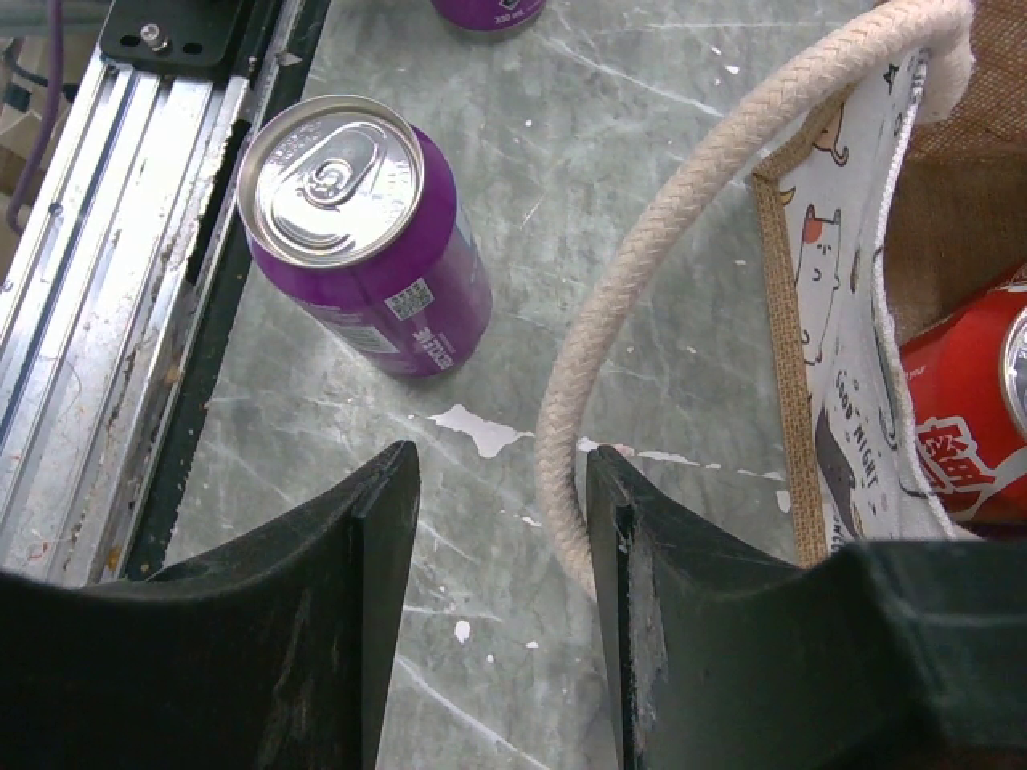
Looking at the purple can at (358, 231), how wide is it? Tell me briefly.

Close to 6.1 cm.

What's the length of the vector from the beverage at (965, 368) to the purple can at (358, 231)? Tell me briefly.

Around 16.4 cm.

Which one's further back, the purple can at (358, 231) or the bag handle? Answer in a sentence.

That would be the purple can.

